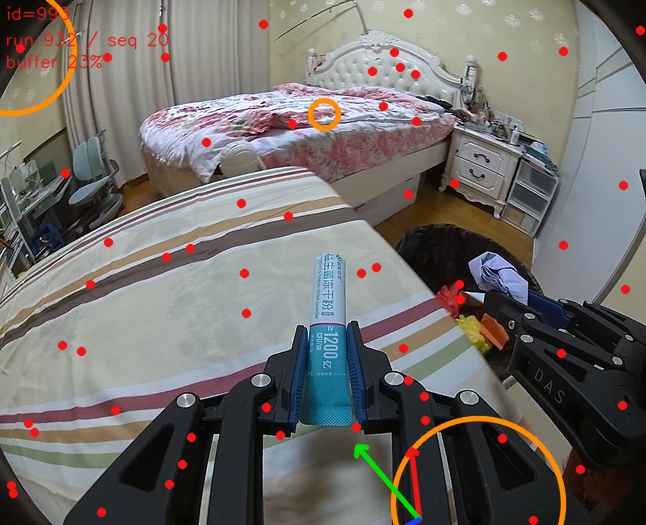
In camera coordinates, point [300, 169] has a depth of 378 mm.
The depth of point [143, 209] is 301 mm.
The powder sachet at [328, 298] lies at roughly 127 mm from the camera.
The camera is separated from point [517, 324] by 101 mm.
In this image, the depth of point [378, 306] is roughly 185 mm.
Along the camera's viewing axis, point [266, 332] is 165 mm out.
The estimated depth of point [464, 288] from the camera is 407 mm.
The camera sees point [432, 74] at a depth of 1445 mm.
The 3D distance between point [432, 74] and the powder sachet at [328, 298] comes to 2308 mm.
